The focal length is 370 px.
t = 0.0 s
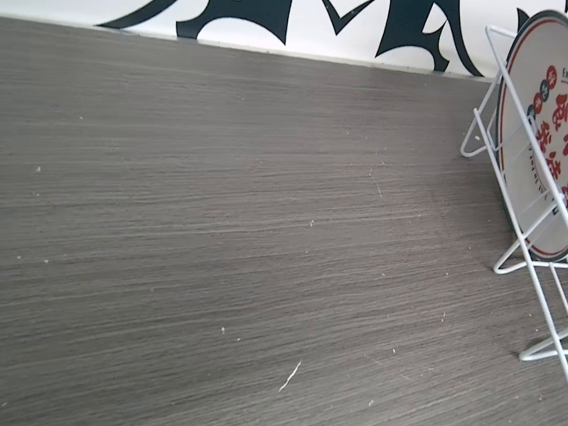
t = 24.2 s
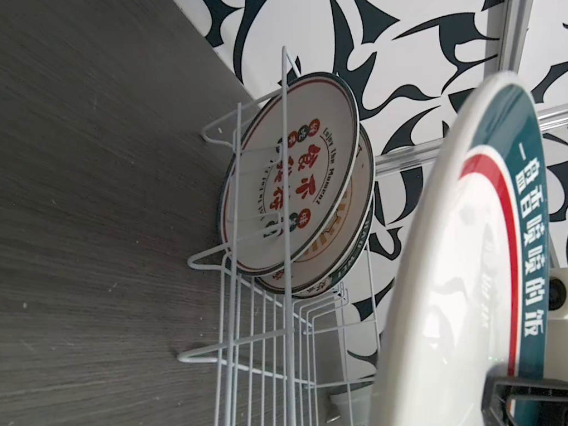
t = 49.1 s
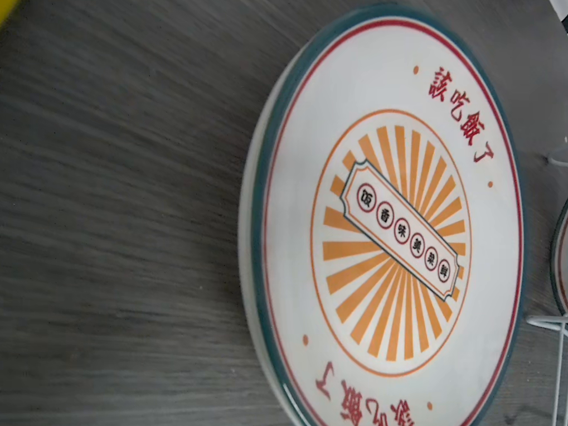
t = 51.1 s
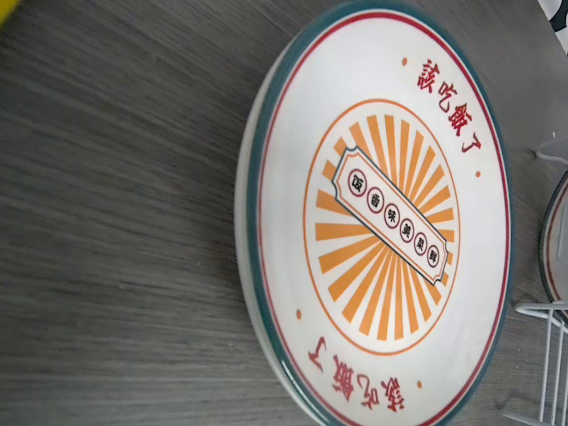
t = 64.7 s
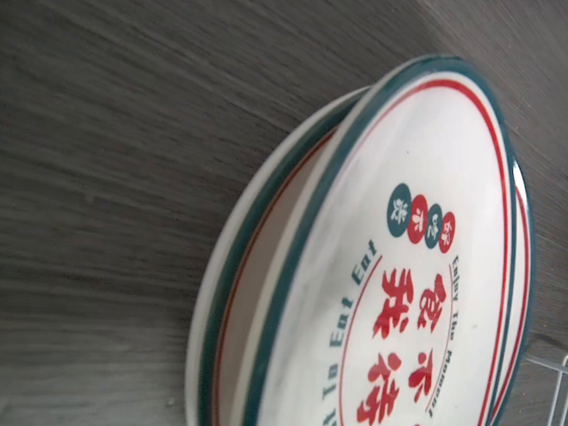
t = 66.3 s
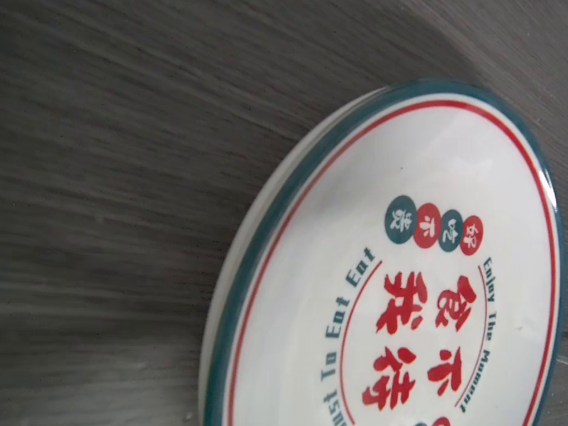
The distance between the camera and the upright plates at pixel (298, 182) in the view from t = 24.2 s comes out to 380 millimeters.
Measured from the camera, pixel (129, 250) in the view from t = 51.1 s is 136 millimeters away.
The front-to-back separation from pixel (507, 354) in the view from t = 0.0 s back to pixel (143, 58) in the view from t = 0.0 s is 119 millimeters.
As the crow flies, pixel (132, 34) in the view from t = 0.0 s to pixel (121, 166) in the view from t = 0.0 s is 160 millimeters.
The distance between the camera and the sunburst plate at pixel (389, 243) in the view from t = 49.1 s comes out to 175 millimeters.
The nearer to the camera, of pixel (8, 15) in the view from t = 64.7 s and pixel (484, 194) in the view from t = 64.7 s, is pixel (8, 15) in the view from t = 64.7 s.
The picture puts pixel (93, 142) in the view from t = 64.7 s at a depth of 120 millimeters.
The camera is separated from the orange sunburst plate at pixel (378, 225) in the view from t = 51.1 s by 186 millimeters.
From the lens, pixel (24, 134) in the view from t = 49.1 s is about 119 millimeters away.
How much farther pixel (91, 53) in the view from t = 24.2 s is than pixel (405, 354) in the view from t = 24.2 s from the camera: 281 millimeters.
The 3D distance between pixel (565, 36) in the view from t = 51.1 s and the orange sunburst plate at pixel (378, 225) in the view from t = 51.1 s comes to 450 millimeters.
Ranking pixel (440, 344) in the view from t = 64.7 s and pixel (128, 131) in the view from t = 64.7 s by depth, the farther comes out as pixel (440, 344) in the view from t = 64.7 s.
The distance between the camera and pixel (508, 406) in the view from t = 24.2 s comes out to 167 millimeters.
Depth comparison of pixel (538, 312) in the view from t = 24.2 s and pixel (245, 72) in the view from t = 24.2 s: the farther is pixel (245, 72) in the view from t = 24.2 s.
